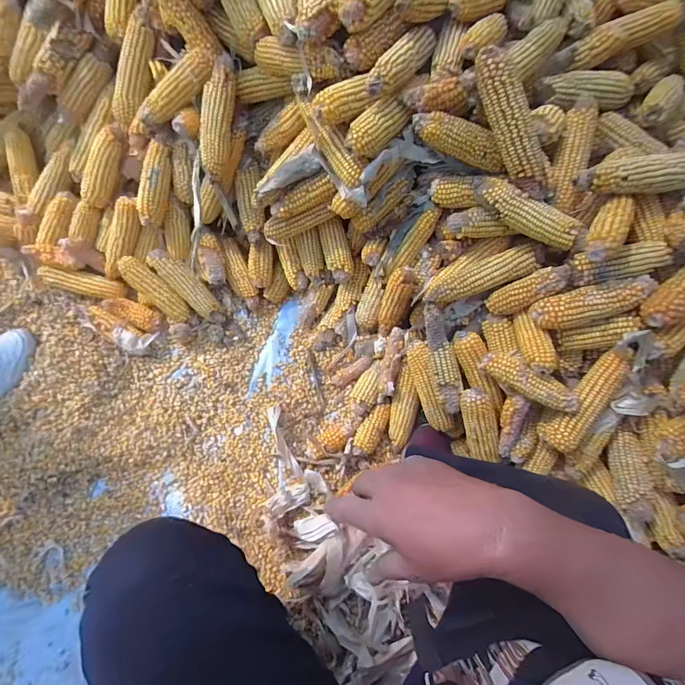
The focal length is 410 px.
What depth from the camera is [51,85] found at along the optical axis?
2.345ft

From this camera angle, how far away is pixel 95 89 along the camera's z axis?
2.447ft

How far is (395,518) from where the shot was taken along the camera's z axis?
30.6 centimetres

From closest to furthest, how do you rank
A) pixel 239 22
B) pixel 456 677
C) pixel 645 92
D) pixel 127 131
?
pixel 456 677
pixel 645 92
pixel 239 22
pixel 127 131

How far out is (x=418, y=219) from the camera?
0.671 m

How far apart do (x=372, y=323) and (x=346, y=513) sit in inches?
19.39

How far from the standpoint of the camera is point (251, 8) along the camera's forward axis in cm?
62.8

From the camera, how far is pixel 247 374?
847 millimetres

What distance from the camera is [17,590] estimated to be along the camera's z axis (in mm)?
728

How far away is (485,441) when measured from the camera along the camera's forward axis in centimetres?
68.1

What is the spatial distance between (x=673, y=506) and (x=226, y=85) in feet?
3.167

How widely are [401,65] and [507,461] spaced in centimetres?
63.3

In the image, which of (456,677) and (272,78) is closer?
(456,677)

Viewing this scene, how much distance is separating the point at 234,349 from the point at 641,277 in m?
0.705

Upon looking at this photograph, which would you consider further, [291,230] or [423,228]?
[291,230]

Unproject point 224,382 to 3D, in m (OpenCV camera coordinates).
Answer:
(-0.242, 0.082, 0.840)

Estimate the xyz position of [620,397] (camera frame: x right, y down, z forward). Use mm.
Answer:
(403, 79, 593)

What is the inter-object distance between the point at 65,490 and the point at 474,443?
75.4 cm

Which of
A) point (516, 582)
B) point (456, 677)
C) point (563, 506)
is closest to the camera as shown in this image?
point (516, 582)

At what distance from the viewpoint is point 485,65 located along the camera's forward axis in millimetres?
503

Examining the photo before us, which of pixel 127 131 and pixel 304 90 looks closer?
pixel 304 90

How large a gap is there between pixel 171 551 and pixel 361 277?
565 millimetres

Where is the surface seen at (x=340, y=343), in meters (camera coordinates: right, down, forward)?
(-0.004, 0.002, 0.845)
